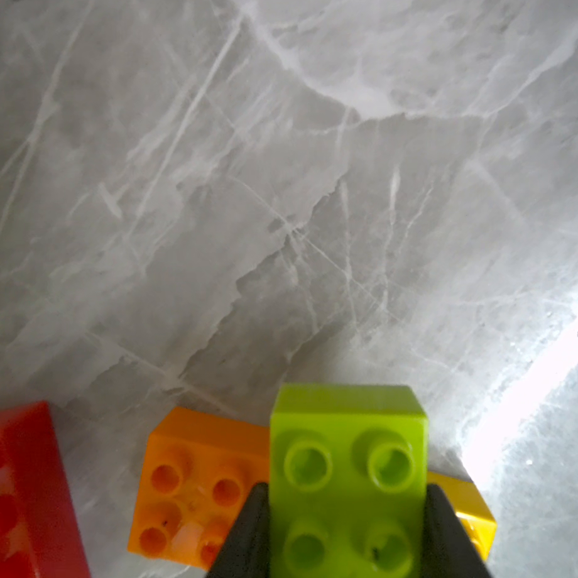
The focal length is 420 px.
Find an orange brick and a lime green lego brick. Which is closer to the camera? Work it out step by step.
Orange brick: at (206, 452), depth: about 11.3 cm
Lime green lego brick: at (348, 434), depth: about 8.4 cm
Depths: 8.4 < 11.3
Closer: lime green lego brick
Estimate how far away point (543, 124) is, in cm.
12.9
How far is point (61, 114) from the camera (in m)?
0.125
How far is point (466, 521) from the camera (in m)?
0.116
